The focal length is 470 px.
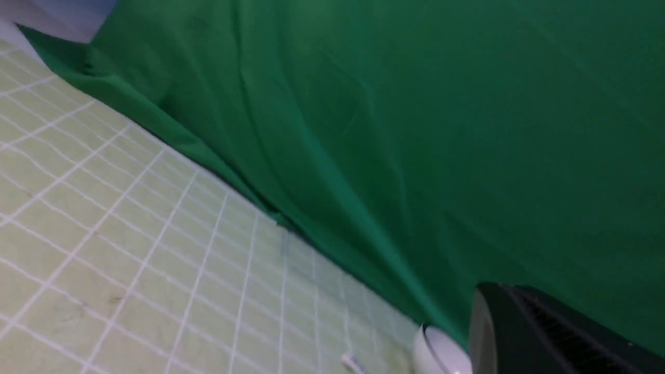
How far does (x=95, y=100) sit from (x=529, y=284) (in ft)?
2.222

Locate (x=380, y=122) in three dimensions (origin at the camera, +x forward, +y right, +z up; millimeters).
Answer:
(651, 64, 97)

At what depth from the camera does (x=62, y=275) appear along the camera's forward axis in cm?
31.9

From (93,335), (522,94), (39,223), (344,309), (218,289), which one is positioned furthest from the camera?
(522,94)

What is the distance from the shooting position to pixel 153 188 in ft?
1.628

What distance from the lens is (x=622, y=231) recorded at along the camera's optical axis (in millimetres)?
729

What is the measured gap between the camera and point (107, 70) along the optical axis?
597mm

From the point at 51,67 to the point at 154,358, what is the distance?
412 millimetres

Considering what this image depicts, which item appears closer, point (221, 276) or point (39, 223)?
point (39, 223)

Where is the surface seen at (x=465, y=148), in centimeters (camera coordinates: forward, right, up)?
(67.2, 18.8, 6.3)

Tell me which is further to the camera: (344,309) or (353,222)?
(353,222)

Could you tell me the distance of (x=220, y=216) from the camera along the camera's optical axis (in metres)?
0.553

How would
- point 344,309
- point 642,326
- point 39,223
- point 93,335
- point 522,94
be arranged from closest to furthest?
point 93,335 < point 39,223 < point 344,309 < point 522,94 < point 642,326

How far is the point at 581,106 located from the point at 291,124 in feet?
1.334

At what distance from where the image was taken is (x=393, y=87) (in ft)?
2.088

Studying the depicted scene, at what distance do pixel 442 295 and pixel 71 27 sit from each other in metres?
0.707

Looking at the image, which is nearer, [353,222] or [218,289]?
[218,289]

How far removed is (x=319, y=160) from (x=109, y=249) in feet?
1.107

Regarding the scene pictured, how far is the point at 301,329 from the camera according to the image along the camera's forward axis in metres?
0.482

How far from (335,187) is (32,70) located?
1.278 feet

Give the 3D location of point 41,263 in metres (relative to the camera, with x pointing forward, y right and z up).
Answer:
(0.314, -0.194, -0.047)

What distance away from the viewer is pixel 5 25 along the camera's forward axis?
0.566 meters

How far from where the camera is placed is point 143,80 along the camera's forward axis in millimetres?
607
